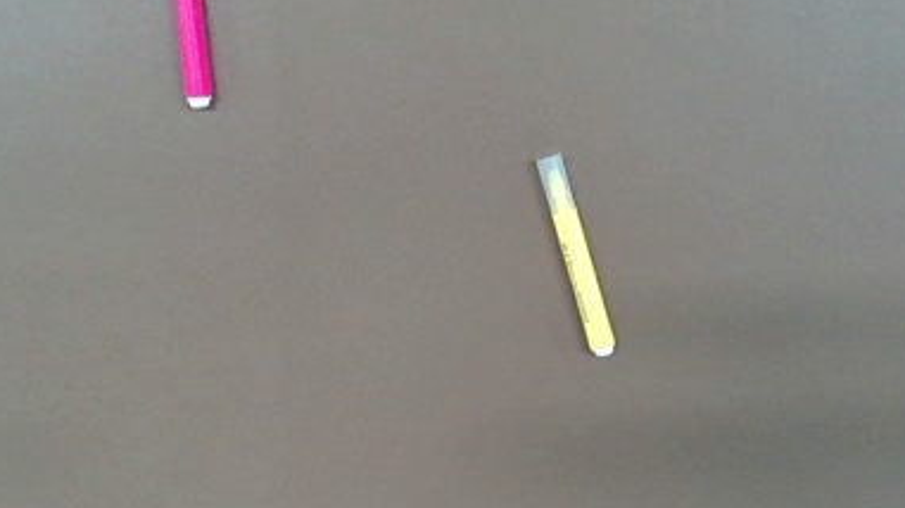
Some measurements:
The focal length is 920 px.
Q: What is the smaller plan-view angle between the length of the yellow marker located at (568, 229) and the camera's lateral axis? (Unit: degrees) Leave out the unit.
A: 73
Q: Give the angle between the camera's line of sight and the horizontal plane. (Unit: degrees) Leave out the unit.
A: 79
